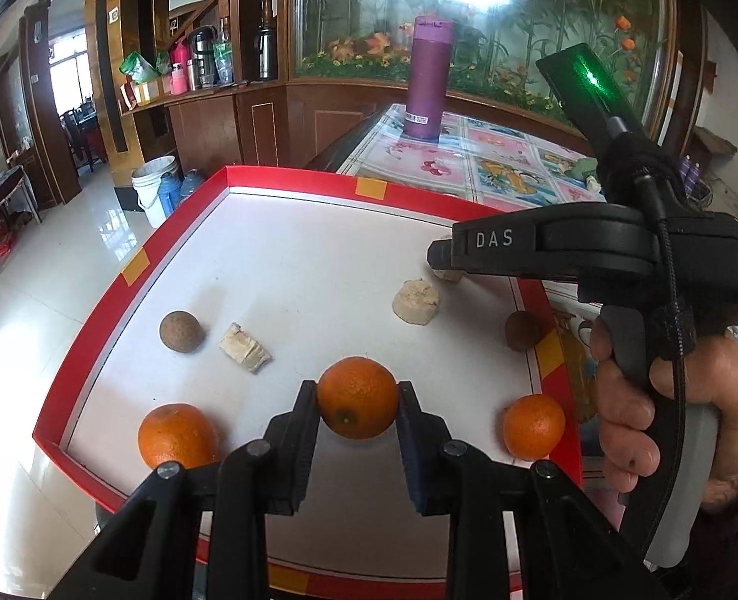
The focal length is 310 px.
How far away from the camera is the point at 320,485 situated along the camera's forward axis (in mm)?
112

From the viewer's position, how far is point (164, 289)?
171mm

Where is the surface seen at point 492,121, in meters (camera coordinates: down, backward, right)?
(-0.769, -1.093, 0.537)

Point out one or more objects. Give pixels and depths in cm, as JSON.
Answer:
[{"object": "pale wedge", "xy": [246, 354], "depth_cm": 13.1}, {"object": "red-rimmed white tray", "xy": [181, 232], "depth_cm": 19.7}, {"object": "tan chunk", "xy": [416, 302], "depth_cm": 17.0}]

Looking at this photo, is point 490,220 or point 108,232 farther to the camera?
point 108,232

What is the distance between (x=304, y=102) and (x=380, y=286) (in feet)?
4.463

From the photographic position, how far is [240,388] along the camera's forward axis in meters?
0.136

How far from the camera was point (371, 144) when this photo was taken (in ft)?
1.276

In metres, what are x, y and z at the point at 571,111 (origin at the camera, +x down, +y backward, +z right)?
(-0.070, -0.079, 0.075)

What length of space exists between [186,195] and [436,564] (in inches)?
62.91

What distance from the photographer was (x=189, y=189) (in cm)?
123.8

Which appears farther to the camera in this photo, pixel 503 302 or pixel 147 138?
pixel 147 138

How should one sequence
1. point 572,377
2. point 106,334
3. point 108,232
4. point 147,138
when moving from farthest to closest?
point 108,232
point 147,138
point 572,377
point 106,334

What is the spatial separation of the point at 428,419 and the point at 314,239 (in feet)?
0.537

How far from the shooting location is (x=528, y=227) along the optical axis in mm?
84

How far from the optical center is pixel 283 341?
0.158 metres

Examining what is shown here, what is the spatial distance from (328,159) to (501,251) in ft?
1.002

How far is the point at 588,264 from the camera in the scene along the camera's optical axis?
69 mm
